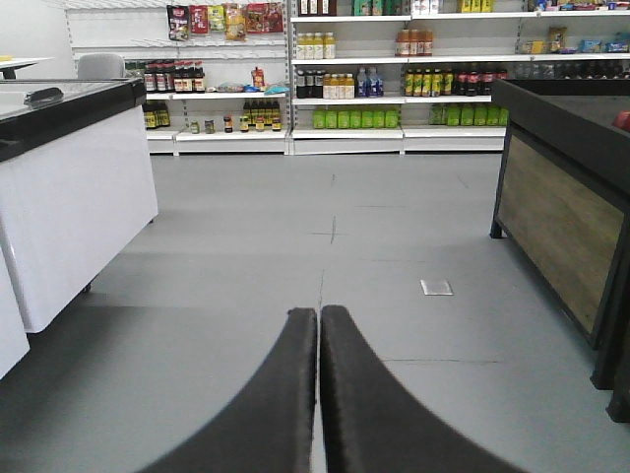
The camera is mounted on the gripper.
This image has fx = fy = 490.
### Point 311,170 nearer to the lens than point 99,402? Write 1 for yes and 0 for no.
0

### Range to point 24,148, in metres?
1.13 m

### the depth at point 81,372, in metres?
1.56 m

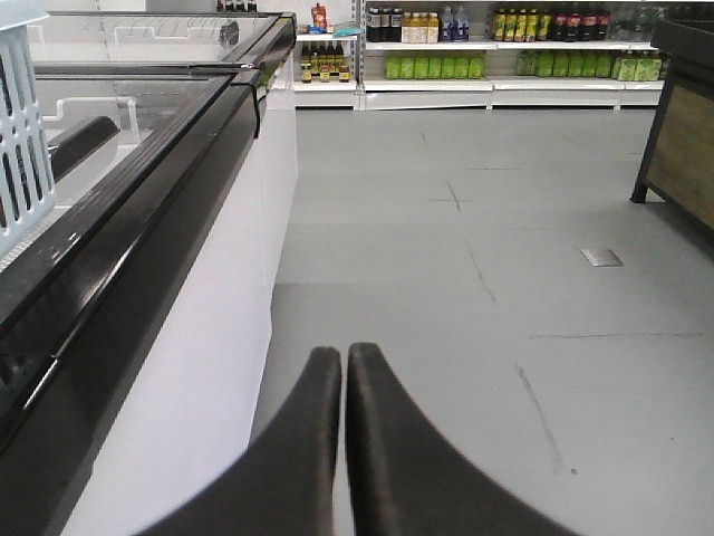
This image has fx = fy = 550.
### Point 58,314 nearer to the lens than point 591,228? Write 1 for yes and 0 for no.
1

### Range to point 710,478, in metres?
1.19 m

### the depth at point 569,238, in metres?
2.17 m

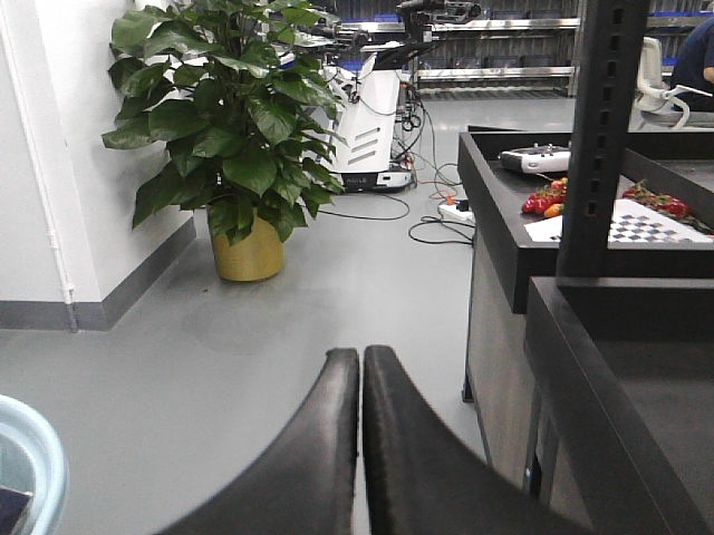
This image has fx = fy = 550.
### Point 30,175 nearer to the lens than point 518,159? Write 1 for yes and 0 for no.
0

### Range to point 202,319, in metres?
2.04 m

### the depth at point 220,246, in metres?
2.24 m

